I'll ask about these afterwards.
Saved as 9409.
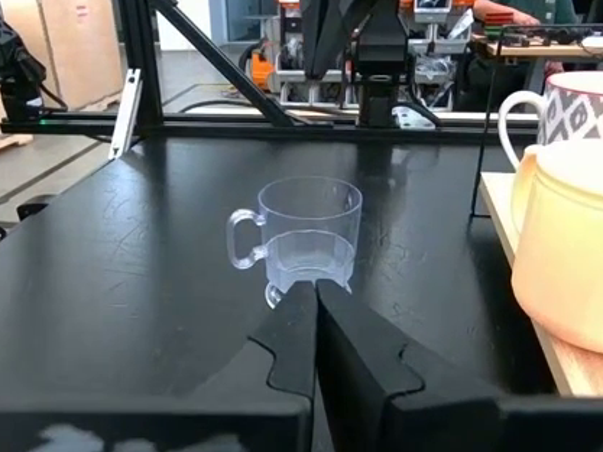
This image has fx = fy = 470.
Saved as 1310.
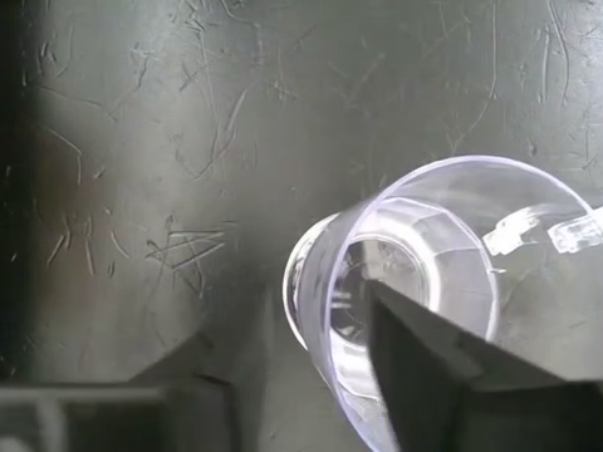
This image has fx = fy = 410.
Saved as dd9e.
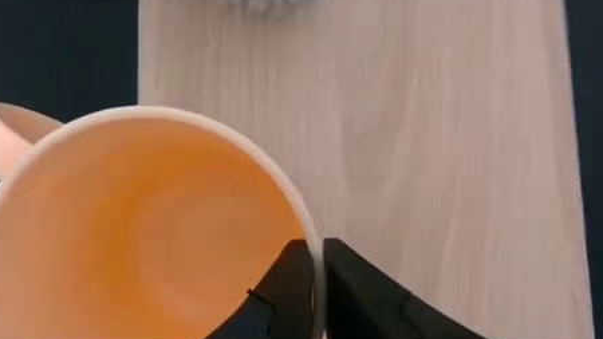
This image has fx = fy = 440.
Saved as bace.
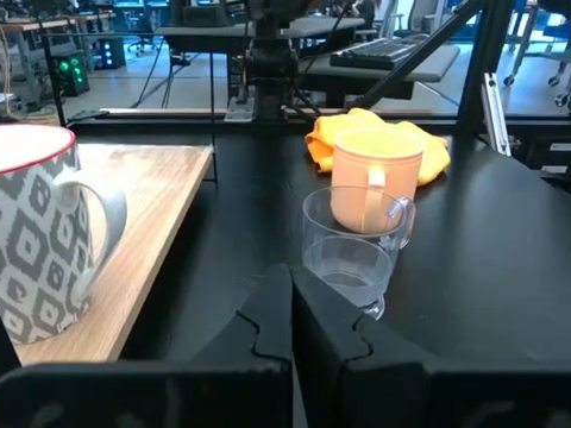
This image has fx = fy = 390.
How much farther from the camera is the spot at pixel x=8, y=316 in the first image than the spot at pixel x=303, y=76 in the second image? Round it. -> 6 in
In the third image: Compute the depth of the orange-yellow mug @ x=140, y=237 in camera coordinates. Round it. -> 5 in
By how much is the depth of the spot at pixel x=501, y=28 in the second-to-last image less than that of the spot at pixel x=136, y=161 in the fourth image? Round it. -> 10 in
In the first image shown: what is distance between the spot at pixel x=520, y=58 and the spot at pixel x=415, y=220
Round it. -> 53 in
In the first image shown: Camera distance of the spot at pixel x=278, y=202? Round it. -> 13 in
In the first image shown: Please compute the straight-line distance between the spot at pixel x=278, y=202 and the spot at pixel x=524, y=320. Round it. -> 7 in
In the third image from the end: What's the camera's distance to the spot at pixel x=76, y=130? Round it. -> 6 in
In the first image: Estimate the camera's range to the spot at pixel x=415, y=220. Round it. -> 17 in
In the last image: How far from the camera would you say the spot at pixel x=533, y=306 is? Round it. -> 13 in
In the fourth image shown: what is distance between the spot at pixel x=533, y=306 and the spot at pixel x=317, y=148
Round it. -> 14 in
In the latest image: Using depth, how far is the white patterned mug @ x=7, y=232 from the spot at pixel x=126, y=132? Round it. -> 23 in
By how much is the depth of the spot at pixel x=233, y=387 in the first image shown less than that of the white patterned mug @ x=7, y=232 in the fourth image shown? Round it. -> 4 in
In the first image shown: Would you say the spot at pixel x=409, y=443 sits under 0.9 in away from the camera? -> no
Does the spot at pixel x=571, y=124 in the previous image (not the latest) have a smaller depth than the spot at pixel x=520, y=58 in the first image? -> yes
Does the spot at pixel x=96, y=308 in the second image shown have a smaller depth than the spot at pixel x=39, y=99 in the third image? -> yes
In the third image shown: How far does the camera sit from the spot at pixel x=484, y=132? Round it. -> 7 in
